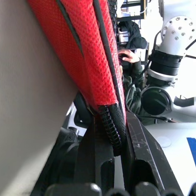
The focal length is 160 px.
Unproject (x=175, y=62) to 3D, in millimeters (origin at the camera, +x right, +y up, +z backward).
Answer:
(142, 65, -299)

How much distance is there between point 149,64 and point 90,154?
0.330 metres

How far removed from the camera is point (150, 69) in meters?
0.330

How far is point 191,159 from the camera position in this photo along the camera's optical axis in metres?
0.198

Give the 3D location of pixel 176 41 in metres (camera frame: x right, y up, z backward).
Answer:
(0.134, 0.097, -0.277)

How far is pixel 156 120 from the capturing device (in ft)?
1.105

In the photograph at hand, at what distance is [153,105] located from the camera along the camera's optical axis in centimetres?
32.1

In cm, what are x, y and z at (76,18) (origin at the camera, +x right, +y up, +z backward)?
(-0.8, 2.8, -5.6)

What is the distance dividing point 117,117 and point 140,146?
15mm

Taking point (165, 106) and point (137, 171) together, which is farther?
point (165, 106)

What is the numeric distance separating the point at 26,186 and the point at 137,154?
0.076 m

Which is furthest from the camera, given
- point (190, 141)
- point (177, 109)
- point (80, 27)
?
point (177, 109)

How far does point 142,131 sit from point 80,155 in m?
0.029

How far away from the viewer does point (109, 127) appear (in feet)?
0.215

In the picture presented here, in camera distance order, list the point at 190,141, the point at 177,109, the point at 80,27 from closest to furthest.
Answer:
the point at 80,27 < the point at 190,141 < the point at 177,109

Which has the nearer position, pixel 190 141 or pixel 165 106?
pixel 190 141

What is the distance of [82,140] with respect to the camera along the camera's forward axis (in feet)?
0.225

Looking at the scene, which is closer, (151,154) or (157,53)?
(151,154)

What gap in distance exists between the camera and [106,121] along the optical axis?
65 mm

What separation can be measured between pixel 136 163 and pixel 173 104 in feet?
0.909

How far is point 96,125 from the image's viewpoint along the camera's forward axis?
73 millimetres

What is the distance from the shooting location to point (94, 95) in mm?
63
